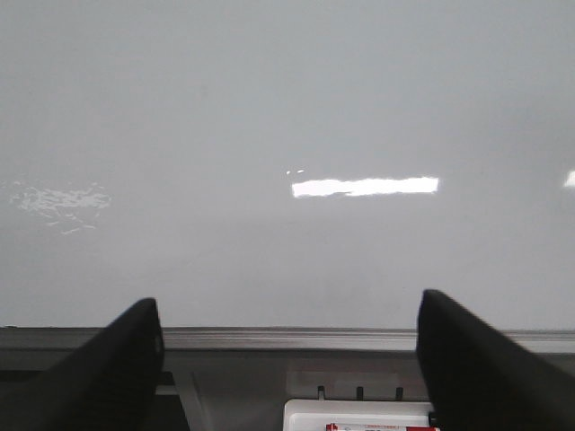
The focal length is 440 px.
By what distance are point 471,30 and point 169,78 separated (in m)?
0.243

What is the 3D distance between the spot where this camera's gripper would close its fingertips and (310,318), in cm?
25.4

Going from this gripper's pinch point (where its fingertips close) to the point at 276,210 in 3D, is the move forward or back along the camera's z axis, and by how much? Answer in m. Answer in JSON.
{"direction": "forward", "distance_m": 0.246}

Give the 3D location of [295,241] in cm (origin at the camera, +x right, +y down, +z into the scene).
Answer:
(0.3, 3.0, 36.2)

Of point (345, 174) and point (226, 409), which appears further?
point (226, 409)

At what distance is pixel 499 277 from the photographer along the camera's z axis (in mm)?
348

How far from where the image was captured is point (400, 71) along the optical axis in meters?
0.348

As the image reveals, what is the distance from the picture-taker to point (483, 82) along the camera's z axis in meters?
0.343

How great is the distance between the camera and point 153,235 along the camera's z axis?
37.5 centimetres

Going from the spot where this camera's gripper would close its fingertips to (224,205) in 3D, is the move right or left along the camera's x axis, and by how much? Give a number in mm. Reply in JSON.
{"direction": "left", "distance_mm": 57}

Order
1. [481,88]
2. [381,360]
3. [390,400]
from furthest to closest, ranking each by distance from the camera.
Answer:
[390,400] > [381,360] > [481,88]

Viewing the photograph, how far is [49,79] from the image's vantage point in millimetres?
380

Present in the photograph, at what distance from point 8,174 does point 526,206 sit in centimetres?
43.4

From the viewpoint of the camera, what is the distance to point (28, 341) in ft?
1.271

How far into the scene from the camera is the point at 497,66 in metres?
0.342

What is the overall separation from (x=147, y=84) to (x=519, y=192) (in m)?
0.313

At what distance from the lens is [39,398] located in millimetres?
71

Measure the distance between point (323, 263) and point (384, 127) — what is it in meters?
0.121

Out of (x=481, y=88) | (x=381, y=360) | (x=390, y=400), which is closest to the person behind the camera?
(x=481, y=88)

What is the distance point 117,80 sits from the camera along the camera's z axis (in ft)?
1.224

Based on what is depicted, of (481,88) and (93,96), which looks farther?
(93,96)

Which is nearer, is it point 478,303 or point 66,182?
point 478,303

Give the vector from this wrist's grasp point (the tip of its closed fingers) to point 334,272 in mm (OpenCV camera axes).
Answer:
(35, 23, 243)

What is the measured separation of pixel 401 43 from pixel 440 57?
0.106 feet

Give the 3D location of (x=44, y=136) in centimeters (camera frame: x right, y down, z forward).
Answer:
(-21.3, -6.0, 38.3)

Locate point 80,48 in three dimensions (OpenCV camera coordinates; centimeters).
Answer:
(-17.8, -13.3, 37.5)

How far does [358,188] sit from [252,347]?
156mm
